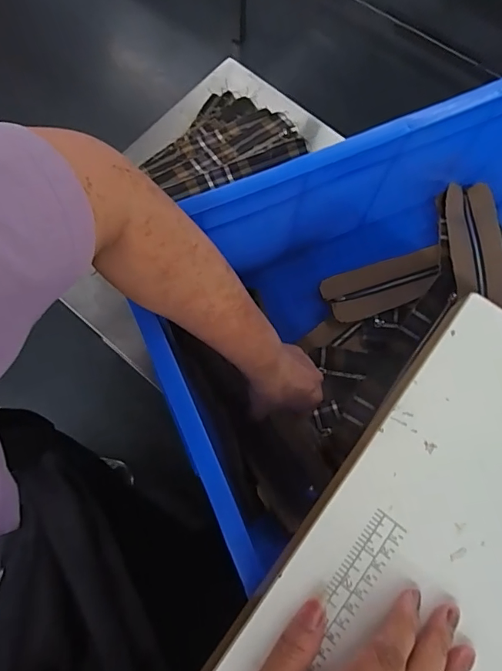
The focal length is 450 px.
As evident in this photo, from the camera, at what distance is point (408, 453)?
302mm

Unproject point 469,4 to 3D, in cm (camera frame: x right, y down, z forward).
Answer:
(73.9, -111.9, 151.7)

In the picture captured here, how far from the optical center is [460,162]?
58.5 cm

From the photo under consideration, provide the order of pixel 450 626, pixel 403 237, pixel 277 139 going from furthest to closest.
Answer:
pixel 403 237, pixel 277 139, pixel 450 626

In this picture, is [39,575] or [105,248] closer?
[105,248]

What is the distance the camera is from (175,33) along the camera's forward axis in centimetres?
169.3

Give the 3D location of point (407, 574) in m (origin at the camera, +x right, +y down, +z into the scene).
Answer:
(0.098, 0.149, 0.280)

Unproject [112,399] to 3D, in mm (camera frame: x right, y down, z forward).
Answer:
(-287, 133, 931)

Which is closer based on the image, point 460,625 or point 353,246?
point 460,625

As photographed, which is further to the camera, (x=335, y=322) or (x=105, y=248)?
(x=335, y=322)

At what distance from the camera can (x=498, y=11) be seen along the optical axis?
149.6 cm

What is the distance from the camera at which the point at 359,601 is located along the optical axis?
0.276m

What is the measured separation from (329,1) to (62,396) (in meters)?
1.286

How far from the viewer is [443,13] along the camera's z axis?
5.137 feet

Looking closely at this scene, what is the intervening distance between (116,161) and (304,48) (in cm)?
139.4

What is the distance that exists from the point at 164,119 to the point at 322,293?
0.374 metres

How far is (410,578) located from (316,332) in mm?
346

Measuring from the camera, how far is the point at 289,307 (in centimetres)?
58.5

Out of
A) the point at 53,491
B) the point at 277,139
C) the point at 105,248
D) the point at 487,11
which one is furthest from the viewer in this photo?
the point at 487,11

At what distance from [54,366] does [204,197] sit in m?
0.633

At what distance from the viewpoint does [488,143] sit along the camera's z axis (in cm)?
55.5

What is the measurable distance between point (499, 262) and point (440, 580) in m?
0.449

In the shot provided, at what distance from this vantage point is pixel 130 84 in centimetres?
183.6
